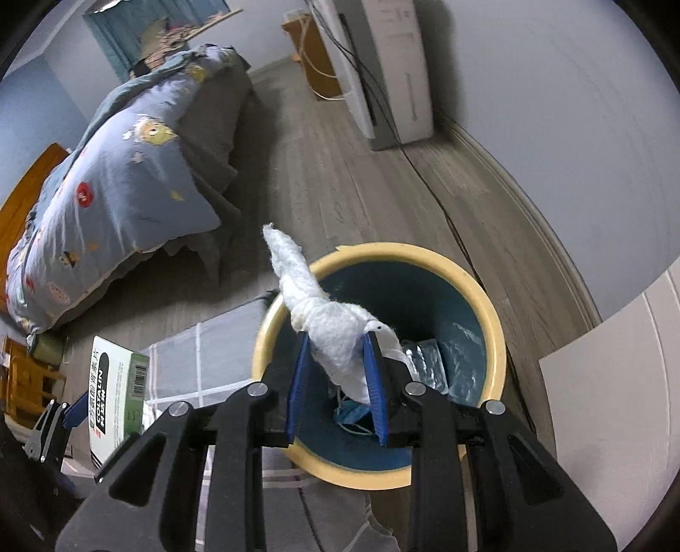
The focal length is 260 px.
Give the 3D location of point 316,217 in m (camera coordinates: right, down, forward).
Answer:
(-0.057, -0.171, 0.722)

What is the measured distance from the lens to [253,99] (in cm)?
155.7

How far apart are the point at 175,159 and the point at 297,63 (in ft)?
7.81

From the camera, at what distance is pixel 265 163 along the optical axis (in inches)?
37.87

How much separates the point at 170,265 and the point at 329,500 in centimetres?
92.3

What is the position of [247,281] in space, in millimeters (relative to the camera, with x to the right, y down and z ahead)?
(-242, 9, 682)

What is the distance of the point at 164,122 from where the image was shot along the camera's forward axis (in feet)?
1.48

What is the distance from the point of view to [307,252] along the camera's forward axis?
0.67 metres

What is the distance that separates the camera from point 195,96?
66.7cm

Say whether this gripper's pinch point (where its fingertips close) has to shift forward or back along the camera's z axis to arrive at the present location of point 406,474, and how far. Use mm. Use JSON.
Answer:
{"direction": "forward", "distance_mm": 46}

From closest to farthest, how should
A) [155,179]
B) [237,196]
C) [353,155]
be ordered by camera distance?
1. [155,179]
2. [353,155]
3. [237,196]

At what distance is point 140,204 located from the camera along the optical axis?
461mm

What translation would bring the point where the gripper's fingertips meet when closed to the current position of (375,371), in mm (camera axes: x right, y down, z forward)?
(13, -3, -40)

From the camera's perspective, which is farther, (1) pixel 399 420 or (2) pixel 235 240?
(2) pixel 235 240

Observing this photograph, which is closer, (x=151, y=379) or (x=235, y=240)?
(x=151, y=379)

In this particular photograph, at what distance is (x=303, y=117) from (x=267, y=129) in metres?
0.20

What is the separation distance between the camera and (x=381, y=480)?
177mm

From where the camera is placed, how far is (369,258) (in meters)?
0.30

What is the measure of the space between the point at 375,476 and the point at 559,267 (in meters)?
0.54

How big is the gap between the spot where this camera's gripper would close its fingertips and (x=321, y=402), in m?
0.26

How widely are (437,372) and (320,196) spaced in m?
0.59

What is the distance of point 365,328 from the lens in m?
0.12

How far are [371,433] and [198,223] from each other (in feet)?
1.89

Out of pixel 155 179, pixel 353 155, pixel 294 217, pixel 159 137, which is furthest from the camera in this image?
pixel 353 155

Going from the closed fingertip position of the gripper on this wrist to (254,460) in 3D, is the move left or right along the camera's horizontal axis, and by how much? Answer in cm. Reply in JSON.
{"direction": "left", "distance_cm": 2.2}

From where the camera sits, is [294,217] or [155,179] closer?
[155,179]

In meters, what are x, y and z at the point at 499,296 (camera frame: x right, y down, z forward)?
(0.340, 0.038, 0.469)
